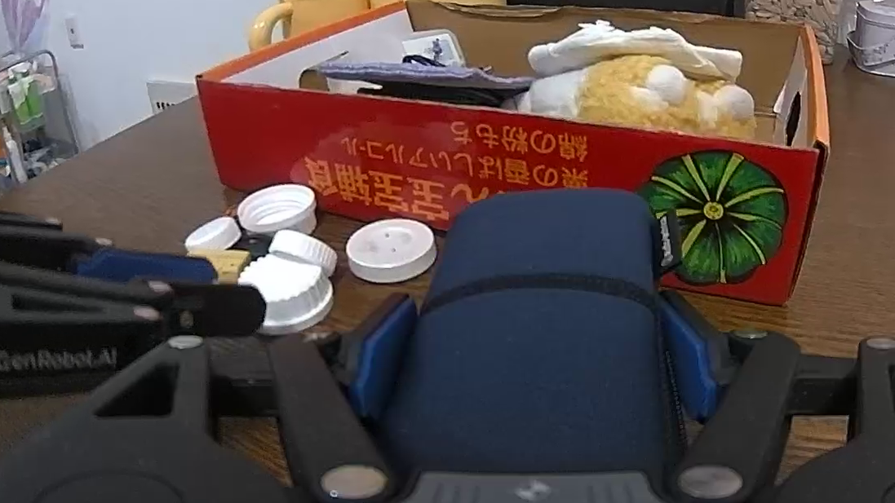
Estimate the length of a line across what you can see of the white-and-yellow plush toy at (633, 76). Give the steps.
True span ≈ 11.6 cm
Opposite edges: (530, 64), (744, 89)
Span in the image = √((744 − 530)² + (89 − 64)²) = 215 px
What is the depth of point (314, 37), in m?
0.400
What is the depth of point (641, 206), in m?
0.159
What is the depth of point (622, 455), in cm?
8.9
